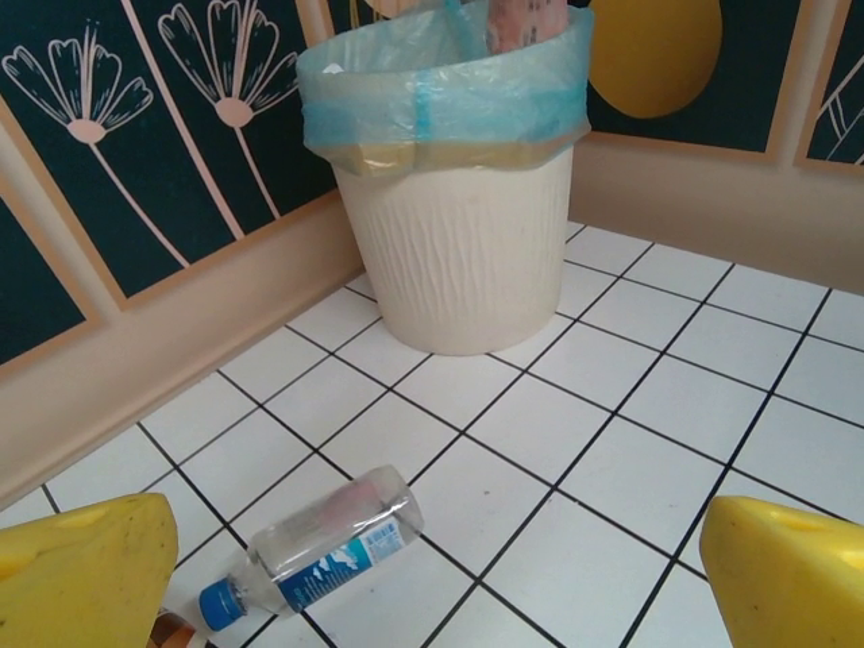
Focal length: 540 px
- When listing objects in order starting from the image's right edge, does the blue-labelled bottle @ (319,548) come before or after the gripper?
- after
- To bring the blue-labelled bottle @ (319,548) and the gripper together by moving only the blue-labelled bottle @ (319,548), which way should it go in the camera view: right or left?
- right
